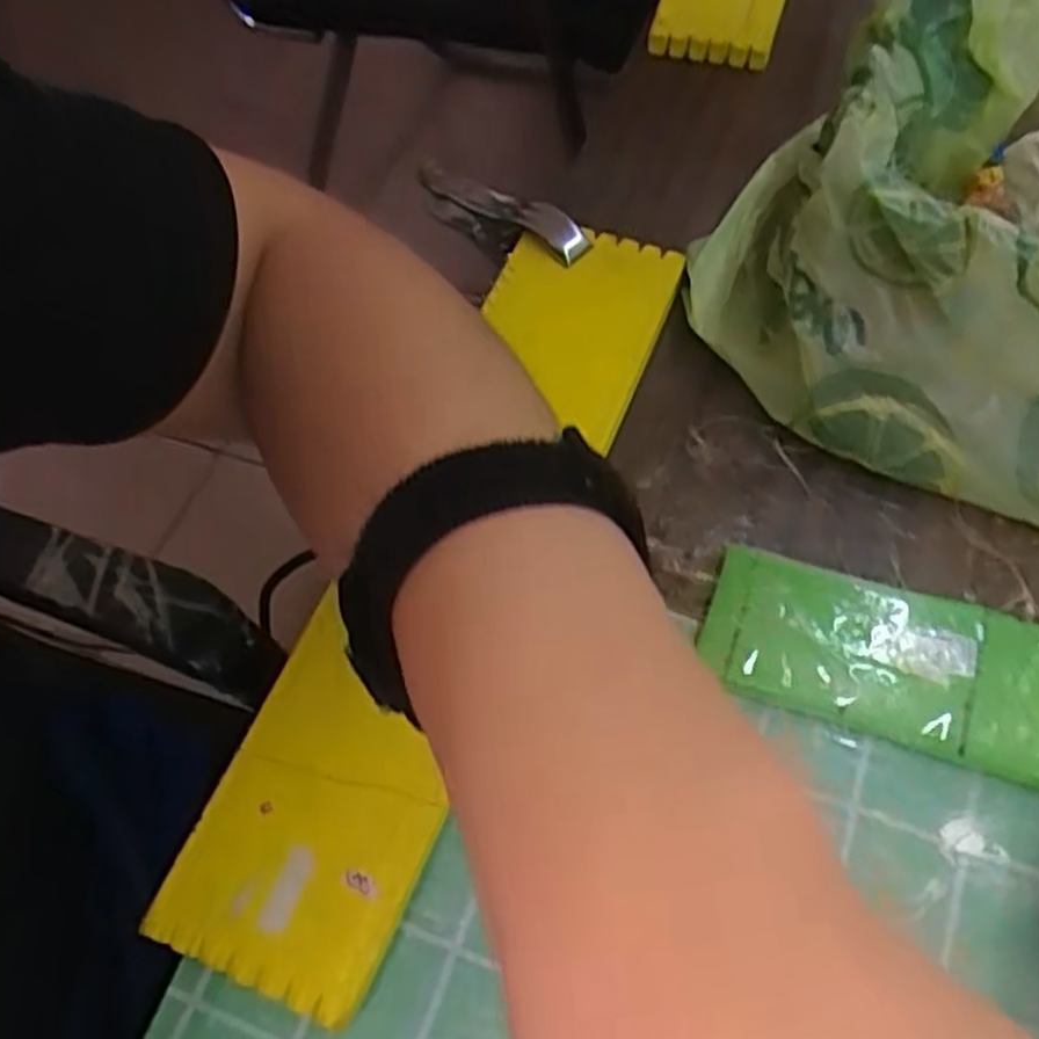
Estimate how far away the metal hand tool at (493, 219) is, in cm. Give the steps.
Edges: (418, 180), (591, 242)
Real size across the view ≈ 9.4 cm
Size in pixels = √((591 - 418)² + (242 - 180)²) = 184 px
Focal length ≈ 910 px
Distance from the camera = focal length · real size / size in pixels = 910 · 9.4 / 184 = 46.5 cm
